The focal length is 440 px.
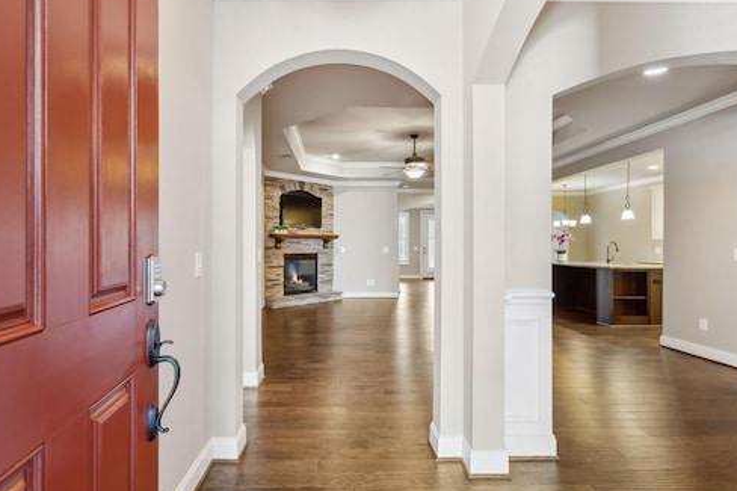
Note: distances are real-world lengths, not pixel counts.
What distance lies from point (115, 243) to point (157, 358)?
327 mm

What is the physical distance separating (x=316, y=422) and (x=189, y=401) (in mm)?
1090

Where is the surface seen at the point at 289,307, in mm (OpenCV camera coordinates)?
(-1513, 1174, 8307)

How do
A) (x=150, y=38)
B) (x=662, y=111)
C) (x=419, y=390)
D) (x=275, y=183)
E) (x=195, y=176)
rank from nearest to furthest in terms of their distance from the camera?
(x=150, y=38) → (x=195, y=176) → (x=419, y=390) → (x=662, y=111) → (x=275, y=183)

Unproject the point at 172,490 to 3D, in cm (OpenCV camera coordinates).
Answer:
(-85, 106, 187)

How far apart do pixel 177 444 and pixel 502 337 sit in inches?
65.8

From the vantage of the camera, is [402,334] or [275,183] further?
[275,183]

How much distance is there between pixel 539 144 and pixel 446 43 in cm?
80

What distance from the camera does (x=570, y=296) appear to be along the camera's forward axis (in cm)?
814

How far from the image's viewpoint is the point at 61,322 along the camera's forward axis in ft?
2.23

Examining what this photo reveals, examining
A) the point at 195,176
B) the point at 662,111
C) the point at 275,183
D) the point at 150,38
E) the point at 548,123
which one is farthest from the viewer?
the point at 275,183

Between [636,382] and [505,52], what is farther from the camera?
[636,382]

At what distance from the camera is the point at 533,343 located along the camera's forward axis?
8.68 ft

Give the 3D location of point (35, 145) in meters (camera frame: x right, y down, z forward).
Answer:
(-0.48, -0.14, 0.62)

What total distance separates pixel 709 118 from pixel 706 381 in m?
2.75

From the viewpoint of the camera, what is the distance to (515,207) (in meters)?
2.65

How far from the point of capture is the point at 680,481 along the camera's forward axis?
2.40m

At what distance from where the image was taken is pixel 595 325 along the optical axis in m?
6.78

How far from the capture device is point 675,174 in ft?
17.6

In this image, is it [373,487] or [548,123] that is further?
[548,123]

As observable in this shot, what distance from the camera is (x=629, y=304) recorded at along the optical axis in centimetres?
686

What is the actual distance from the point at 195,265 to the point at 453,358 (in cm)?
150

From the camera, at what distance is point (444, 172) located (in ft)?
8.42
